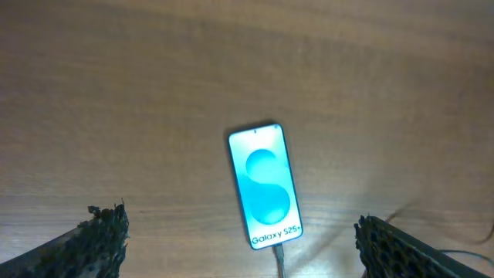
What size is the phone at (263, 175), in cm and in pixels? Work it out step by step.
Real size ≈ 15.7 cm
Endpoints: (254, 128), (277, 243)
Apparent size = √((277 - 254)² + (243 - 128)²) = 117 px
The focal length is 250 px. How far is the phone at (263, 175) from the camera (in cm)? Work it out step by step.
Distance = focal length × real size / apparent size = 250 × 15.7 / 117 = 33.5 cm
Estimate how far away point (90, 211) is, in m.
0.296
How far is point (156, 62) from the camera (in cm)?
31.2
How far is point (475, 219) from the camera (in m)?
0.418
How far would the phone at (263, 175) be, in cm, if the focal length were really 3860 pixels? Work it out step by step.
Distance = focal length × real size / apparent size = 3860 × 15.7 / 117 = 518.0 cm
